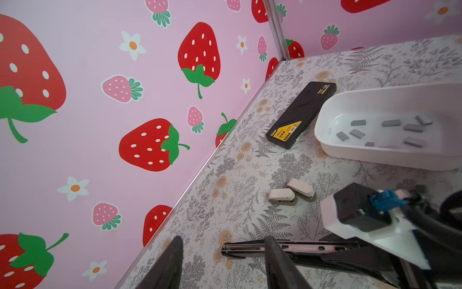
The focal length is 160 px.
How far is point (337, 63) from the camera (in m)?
0.58
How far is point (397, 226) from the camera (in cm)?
13.5
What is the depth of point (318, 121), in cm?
40.6
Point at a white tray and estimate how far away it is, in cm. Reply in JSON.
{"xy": [376, 105], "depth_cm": 39.2}
